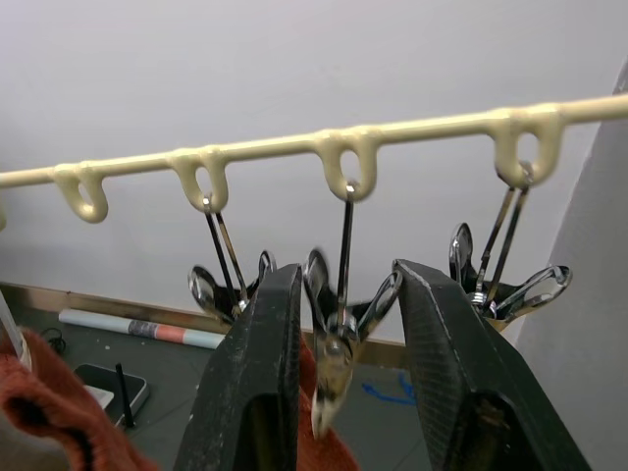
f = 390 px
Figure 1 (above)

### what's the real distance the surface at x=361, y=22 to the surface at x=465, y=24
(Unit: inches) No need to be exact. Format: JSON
{"answer_in": 7}

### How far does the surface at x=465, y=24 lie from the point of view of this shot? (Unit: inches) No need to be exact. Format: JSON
{"answer_in": 26}

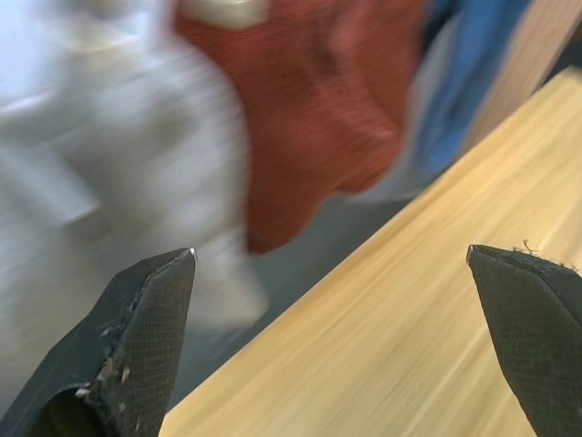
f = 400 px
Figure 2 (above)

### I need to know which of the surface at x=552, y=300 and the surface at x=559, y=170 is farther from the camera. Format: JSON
{"answer": "surface at x=559, y=170"}

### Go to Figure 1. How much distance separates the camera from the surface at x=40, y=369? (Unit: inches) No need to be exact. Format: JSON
{"answer_in": 6}

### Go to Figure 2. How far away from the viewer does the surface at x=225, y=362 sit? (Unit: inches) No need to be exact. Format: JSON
{"answer_in": 9}

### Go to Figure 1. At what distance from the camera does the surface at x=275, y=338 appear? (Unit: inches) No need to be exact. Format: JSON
{"answer_in": 3}

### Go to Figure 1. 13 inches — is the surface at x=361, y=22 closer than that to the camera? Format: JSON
{"answer": false}

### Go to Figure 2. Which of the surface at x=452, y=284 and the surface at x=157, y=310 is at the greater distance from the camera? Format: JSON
{"answer": "surface at x=452, y=284"}

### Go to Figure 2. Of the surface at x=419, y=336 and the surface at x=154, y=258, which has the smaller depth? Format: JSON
{"answer": "surface at x=154, y=258"}

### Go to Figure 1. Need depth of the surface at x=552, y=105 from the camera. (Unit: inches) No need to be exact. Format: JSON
{"answer_in": 3}

